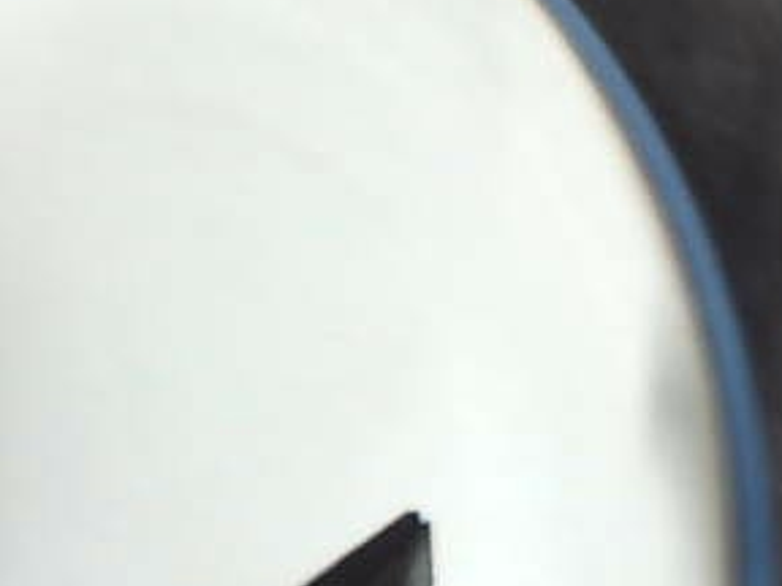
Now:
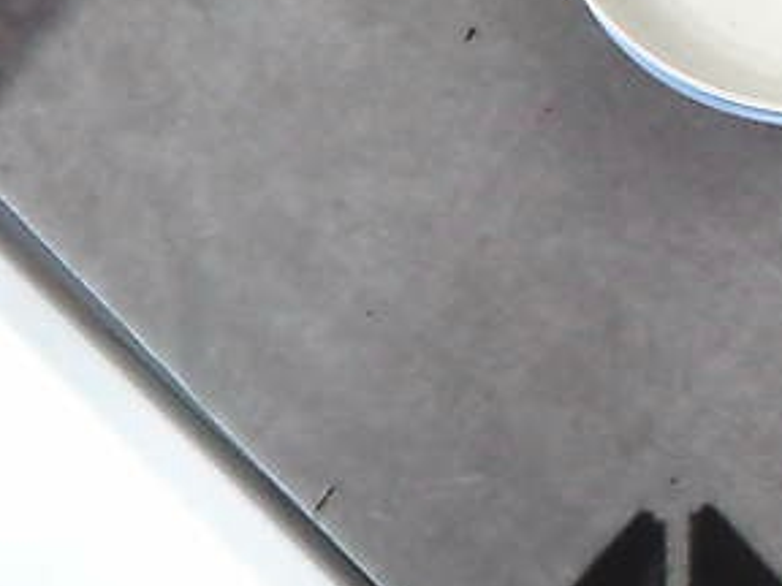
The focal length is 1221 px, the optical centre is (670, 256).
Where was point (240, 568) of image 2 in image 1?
out of view
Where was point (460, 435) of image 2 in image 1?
out of view
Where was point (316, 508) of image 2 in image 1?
out of view
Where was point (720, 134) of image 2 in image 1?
out of view
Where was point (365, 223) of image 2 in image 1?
out of view
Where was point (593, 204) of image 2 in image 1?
out of view
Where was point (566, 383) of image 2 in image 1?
out of view
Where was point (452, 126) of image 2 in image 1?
out of view
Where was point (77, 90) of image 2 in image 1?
out of view
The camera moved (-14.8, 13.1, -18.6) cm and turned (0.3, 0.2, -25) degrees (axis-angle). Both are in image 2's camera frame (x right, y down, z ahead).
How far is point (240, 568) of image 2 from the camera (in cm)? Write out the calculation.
Match in image 1: out of view, so can't triangulate
Estimated depth: about 38.0 cm
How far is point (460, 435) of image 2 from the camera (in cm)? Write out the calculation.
Match in image 1: out of view, so can't triangulate
Estimated depth: about 37.0 cm
